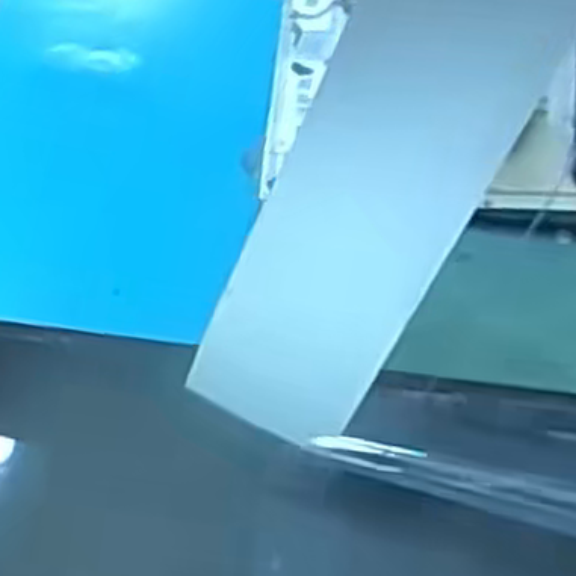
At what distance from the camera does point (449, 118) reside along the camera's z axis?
22.9 cm

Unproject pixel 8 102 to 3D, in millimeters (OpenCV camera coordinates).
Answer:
(-394, -263, 1569)

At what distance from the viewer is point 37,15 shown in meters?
1.588

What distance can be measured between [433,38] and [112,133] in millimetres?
1398

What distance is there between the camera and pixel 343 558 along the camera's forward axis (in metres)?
0.311

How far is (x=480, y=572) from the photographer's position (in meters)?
0.310

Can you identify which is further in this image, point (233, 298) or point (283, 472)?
point (283, 472)

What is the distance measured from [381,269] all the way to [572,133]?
0.868ft

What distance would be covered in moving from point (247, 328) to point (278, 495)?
6.4 cm

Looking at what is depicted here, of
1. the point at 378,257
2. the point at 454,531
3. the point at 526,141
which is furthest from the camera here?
the point at 526,141

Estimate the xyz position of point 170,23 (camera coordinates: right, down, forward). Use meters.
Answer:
(-0.168, -0.378, 1.606)

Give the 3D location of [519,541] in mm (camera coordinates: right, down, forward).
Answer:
(61, 67, 311)

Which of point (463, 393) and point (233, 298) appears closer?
point (233, 298)

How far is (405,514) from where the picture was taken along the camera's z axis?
12.32 inches

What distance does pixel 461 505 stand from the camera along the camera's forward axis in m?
0.313

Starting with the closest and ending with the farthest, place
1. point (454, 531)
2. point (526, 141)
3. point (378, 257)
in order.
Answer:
1. point (378, 257)
2. point (454, 531)
3. point (526, 141)

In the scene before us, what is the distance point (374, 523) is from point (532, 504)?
4.2cm

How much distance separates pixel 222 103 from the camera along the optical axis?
162.8 centimetres

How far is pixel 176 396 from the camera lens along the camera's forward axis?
1.057ft

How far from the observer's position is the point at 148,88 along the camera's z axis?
62.76 inches

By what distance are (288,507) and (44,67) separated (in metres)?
1.350

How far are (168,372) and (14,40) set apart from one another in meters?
1.346
